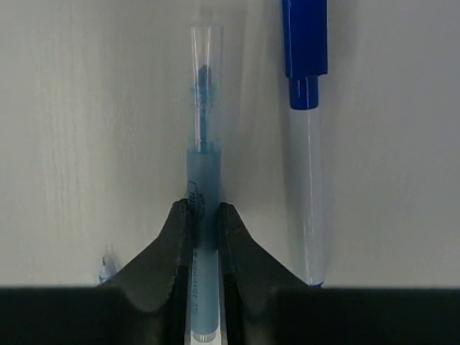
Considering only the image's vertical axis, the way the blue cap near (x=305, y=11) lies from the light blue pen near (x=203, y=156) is up.
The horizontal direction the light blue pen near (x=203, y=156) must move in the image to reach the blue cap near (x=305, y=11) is right.
